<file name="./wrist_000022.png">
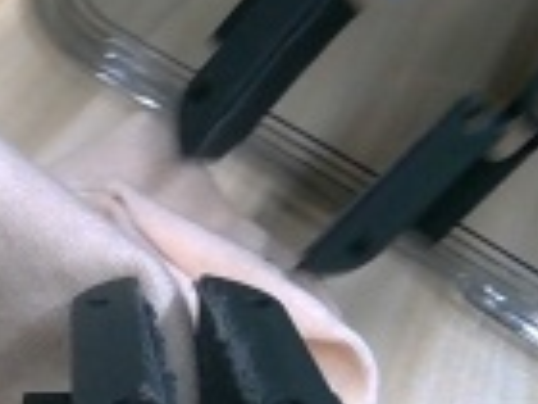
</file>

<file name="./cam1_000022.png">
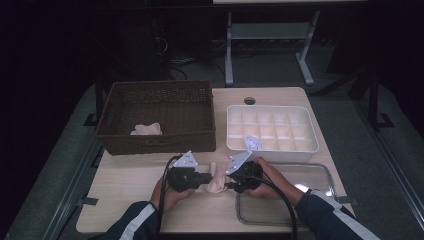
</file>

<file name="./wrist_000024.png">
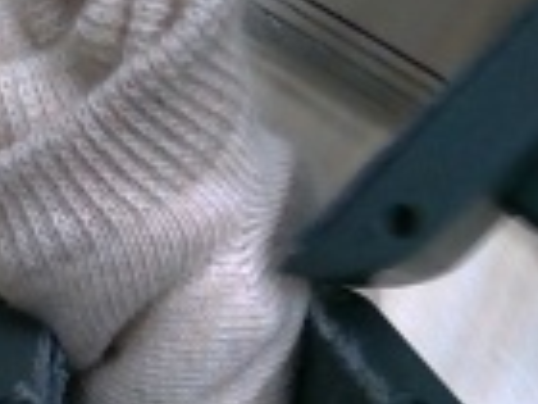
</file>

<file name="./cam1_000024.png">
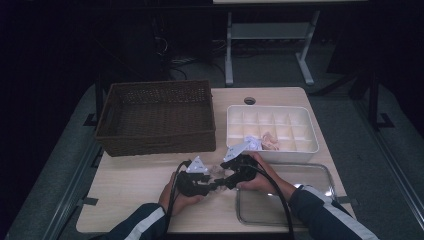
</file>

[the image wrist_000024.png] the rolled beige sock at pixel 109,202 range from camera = 0.068 m
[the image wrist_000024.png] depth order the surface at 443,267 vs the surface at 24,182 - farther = the surface at 443,267
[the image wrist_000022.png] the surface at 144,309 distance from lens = 0.092 m
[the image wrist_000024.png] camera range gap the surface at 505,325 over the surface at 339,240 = 0.070 m
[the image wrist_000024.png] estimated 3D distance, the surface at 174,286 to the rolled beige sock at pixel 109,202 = 0.010 m
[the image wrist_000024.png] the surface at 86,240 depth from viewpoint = 0.069 m
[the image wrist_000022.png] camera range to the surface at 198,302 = 0.098 m
